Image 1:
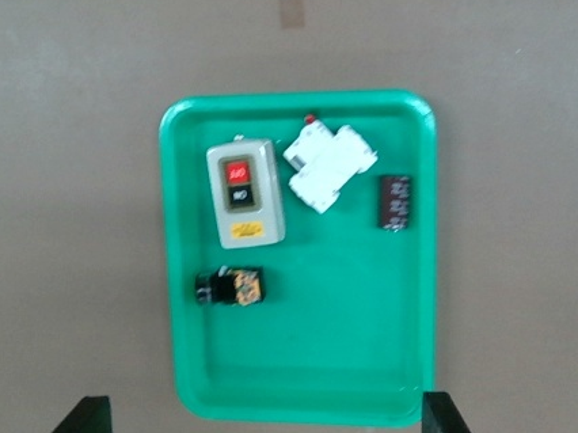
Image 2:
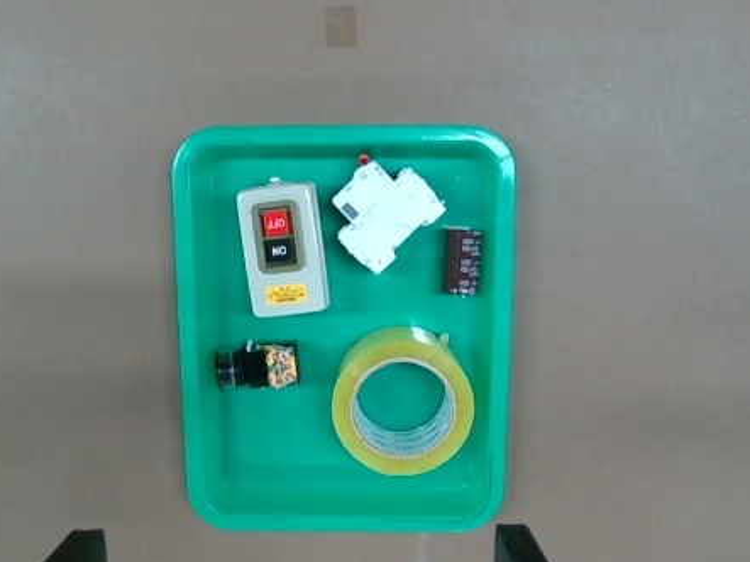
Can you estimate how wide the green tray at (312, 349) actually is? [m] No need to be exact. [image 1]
approx. 0.26 metres
